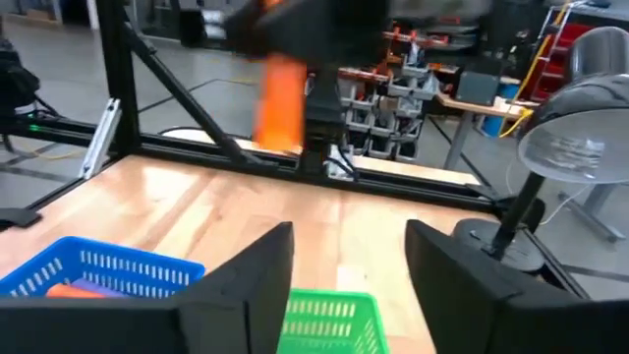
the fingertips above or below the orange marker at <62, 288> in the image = above
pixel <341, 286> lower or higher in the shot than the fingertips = lower
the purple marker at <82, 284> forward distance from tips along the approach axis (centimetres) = 16.9
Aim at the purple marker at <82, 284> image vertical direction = down
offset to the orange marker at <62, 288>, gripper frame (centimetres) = 26.0 left, 15.3 down, 15.6 forward
